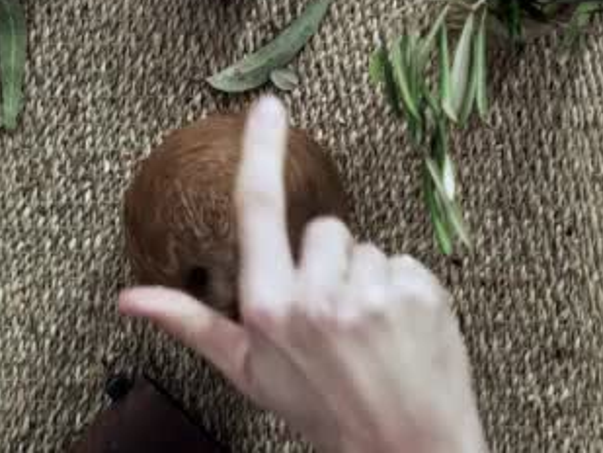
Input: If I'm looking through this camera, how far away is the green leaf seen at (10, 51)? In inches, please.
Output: Somewhere near 35.9 inches.
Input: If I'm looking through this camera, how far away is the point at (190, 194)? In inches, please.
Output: Somewhere near 31.2 inches.
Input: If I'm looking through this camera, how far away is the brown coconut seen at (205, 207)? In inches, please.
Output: Somewhere near 30.9 inches.
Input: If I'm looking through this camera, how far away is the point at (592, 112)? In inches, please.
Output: Somewhere near 35.8 inches.
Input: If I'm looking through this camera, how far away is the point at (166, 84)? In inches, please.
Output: Somewhere near 36.1 inches.
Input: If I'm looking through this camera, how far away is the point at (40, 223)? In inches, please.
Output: Somewhere near 36.2 inches.
